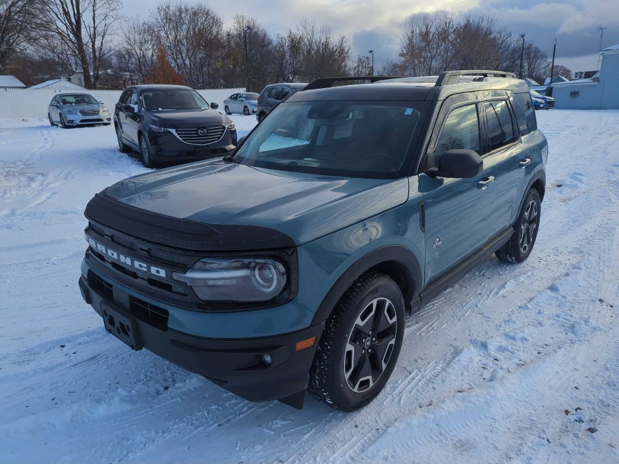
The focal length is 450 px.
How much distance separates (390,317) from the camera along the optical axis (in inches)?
109

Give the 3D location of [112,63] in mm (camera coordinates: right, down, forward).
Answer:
(-27234, -23230, 61812)

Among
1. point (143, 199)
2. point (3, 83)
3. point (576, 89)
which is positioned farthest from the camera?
point (3, 83)

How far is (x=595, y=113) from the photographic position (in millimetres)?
24406

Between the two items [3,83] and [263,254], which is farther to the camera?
[3,83]

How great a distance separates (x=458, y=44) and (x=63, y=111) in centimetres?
2787

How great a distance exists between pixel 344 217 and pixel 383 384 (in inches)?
45.3

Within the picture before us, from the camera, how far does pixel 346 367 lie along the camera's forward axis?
2.54m

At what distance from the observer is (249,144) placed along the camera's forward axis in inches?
151

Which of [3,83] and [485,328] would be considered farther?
[3,83]

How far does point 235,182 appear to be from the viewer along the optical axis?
9.51 feet

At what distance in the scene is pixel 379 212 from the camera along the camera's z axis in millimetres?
2566

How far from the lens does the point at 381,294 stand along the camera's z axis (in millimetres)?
2602

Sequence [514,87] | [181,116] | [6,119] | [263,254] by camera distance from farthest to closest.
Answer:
[6,119]
[181,116]
[514,87]
[263,254]

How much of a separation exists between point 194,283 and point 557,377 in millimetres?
2440

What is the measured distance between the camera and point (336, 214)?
235cm

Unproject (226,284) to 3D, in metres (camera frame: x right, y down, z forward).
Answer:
(-0.39, 0.25, 2.10)

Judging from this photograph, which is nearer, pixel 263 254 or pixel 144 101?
pixel 263 254

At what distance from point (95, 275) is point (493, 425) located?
2542 mm

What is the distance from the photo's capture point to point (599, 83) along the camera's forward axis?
115 ft

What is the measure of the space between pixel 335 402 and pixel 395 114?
199 cm

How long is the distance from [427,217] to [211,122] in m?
7.47

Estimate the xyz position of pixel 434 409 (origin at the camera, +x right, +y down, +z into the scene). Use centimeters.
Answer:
(75, 106, 268)
